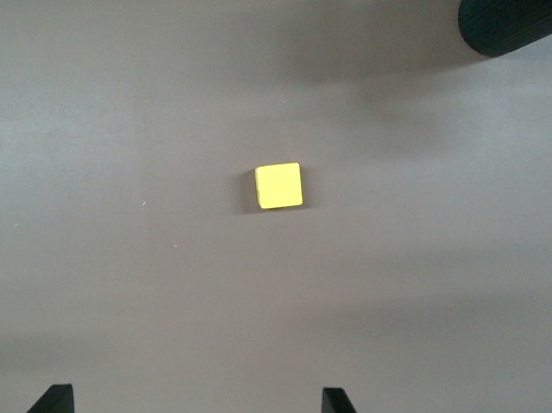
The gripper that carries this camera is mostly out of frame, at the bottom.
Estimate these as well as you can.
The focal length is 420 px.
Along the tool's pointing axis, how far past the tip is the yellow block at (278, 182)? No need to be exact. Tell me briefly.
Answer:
About 13 inches, forward only.
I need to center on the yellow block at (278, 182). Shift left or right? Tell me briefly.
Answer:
Right, judging by the image.
